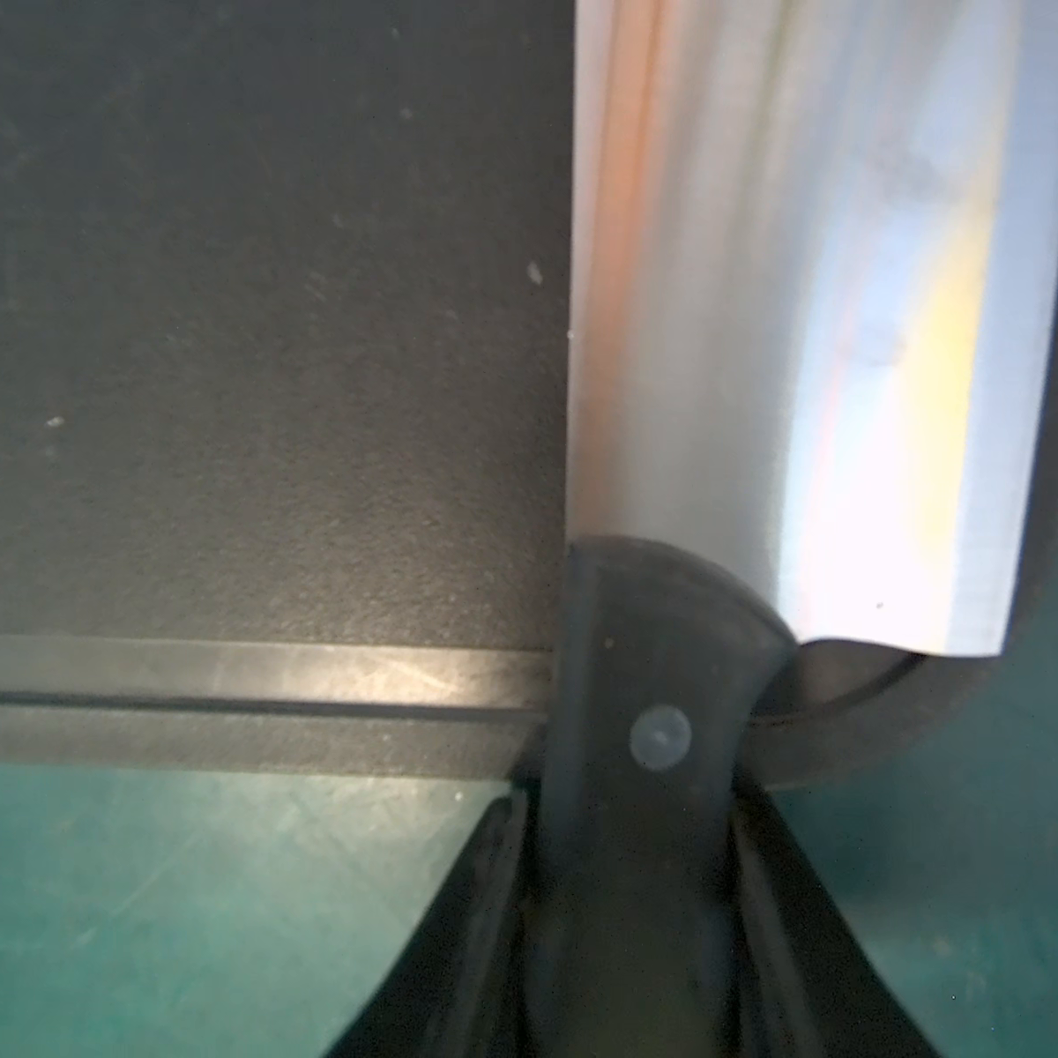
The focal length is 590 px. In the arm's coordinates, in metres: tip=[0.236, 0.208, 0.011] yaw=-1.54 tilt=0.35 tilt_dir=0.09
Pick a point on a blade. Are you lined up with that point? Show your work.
Blade: at (824, 152)
Going straight down, the gripper lands at: (637, 861)
Offset right in the picture ≈ 0.023 m
Offset up in the picture ≈ 0.096 m
Picture right, in the arm's axes = (cos(yaw), sin(yaw)) = (cos(-1.54), sin(-1.54)) = (0.031, -1.000)
Picture up, in the arm's axes = (-sin(yaw), cos(yaw)) = (1.000, 0.031)
Move = offset right × picture right + offset up × picture up = 0.023 × (0.031, -1.000) + 0.096 × (1.000, 0.031) = (0.097, -0.020) m
Goal = tip + move = (0.236, 0.208) + (0.097, -0.020) = (0.333, 0.188) m
Distance to move = √(0.097² + (-0.020)²) = 0.099 m
Lined up (within 0.02 m)? 0.099 ≥ 0.02, so no
